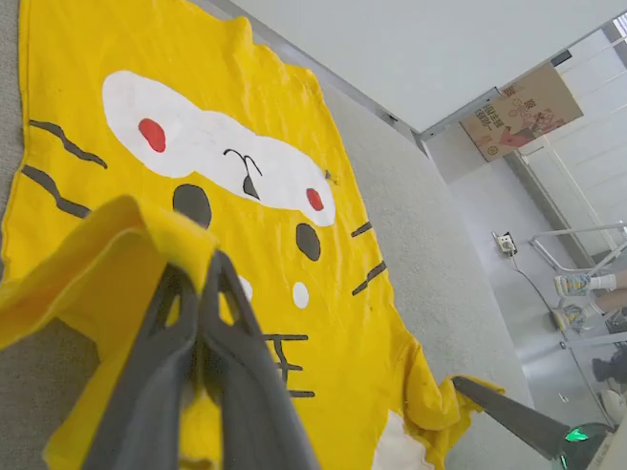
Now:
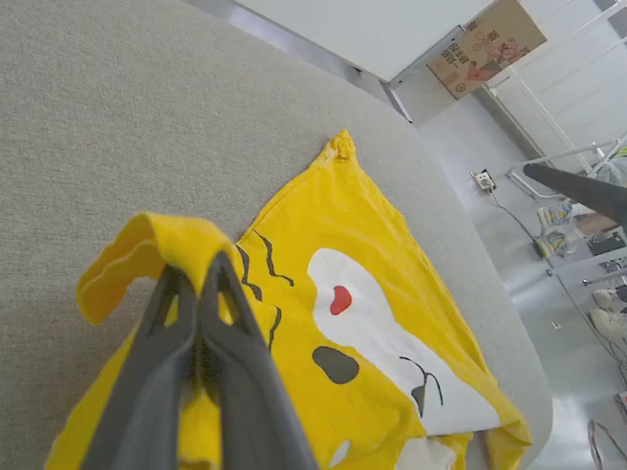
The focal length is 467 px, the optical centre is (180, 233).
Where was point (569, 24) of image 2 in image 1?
[608, 102]
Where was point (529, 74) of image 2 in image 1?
[562, 146]
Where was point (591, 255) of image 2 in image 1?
[606, 333]
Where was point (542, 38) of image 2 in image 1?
[579, 113]
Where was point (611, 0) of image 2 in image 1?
out of view
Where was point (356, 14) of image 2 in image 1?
[396, 64]
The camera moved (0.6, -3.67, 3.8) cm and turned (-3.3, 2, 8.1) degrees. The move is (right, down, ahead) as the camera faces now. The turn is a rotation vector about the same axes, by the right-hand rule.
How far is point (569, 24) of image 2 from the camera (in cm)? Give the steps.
Match in image 1: (608, 102)
Lens distortion: too large to triangulate
Depth ≈ 276.3 cm
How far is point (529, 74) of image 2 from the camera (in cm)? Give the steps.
Match in image 1: (562, 146)
Lens distortion: too large to triangulate
Depth ≈ 297.6 cm
